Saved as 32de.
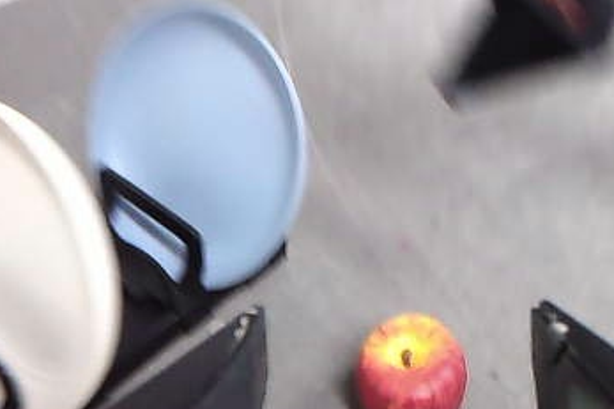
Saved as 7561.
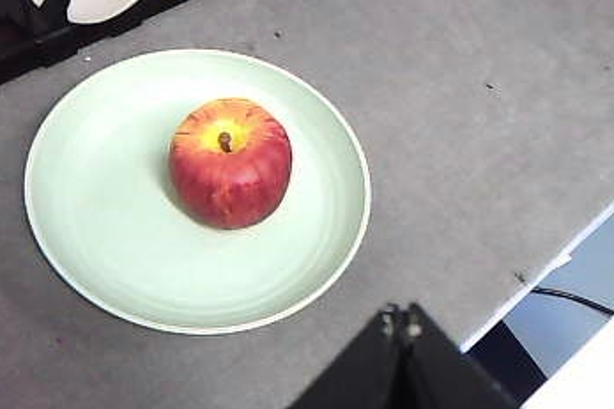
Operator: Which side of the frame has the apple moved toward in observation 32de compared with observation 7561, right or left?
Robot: right
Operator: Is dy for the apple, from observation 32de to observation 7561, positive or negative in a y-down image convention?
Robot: negative
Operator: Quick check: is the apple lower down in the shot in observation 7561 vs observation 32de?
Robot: no
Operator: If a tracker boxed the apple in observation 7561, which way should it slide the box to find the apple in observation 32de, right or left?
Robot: right
